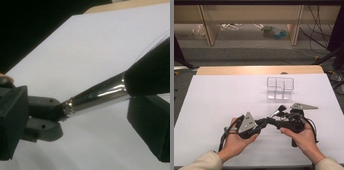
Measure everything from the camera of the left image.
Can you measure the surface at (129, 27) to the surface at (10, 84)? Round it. It comes to 30 cm.
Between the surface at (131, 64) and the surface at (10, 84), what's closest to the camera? The surface at (10, 84) is closer to the camera.
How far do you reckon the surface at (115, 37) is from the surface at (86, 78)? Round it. About 13 cm apart.
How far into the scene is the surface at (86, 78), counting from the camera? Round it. Maybe 29 cm.
